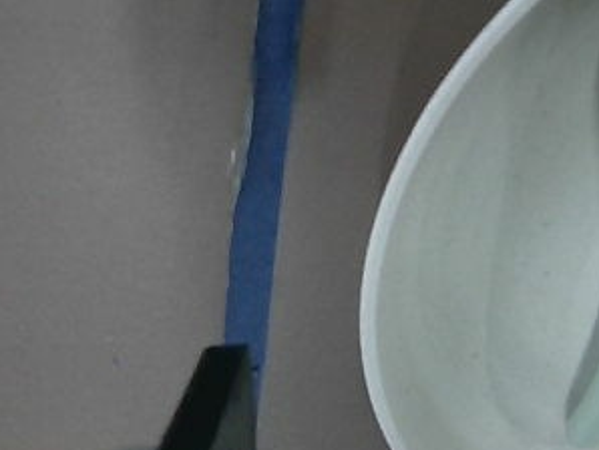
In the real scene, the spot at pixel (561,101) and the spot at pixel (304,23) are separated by 0.06 metres, point to point.
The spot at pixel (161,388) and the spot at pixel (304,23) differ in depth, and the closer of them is the spot at pixel (304,23).
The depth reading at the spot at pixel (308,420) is 0.24 metres.
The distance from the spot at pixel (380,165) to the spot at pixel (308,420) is 0.08 metres.
